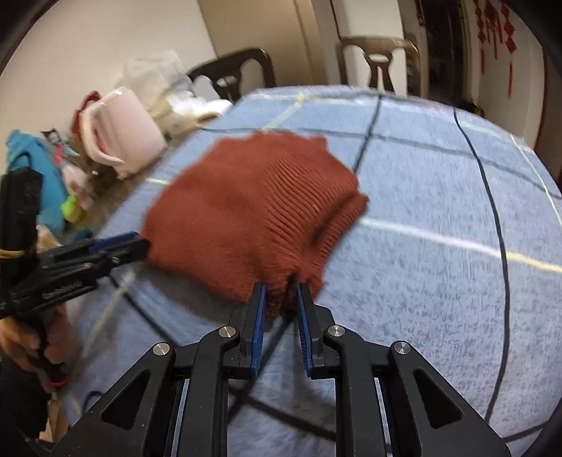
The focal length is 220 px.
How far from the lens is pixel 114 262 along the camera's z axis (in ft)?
0.459

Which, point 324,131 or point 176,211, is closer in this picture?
point 176,211

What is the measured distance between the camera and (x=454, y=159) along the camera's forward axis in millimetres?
193

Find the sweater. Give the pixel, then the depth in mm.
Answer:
(253,211), 150 mm

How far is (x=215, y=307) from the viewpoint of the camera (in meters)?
0.149

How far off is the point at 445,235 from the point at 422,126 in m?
0.222

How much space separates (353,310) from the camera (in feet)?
0.415

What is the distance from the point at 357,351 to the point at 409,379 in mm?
22

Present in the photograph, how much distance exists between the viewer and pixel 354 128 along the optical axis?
27.5 centimetres

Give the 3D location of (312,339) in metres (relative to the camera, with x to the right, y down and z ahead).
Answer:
(0.012, 0.038, 0.074)

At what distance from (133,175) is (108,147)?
0.097m

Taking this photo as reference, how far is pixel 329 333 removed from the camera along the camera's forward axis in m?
0.076

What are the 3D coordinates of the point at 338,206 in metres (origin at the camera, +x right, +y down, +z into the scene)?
(0.045, -0.023, 0.158)

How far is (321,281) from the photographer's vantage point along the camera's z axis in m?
0.139

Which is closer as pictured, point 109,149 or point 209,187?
point 209,187

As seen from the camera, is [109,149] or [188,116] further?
[188,116]

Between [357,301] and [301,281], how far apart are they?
0.129 ft

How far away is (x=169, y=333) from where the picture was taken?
14.2cm
